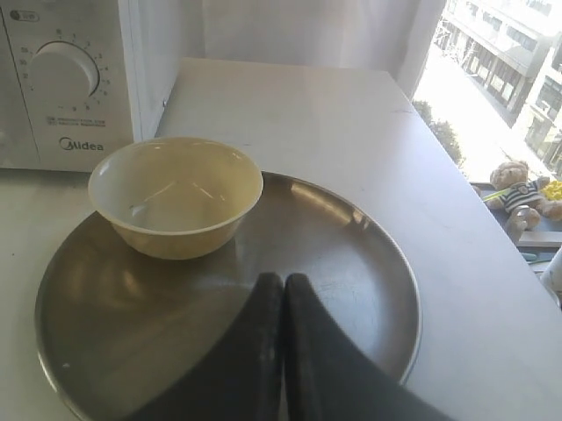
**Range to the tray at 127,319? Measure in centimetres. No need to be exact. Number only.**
26

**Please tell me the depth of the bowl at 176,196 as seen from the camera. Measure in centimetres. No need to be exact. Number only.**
36

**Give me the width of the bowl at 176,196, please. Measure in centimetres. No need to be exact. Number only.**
11

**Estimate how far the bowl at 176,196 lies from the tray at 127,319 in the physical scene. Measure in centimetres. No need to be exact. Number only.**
13

